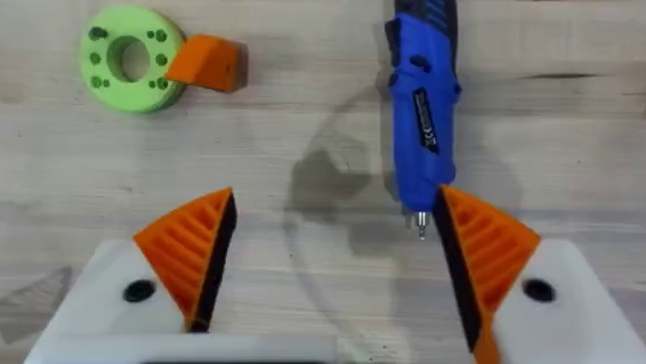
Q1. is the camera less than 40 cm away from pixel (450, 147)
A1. yes

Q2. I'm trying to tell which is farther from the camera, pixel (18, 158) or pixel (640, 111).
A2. pixel (18, 158)

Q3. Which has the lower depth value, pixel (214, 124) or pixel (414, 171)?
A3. pixel (414, 171)

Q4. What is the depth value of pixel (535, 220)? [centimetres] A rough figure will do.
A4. 35 cm

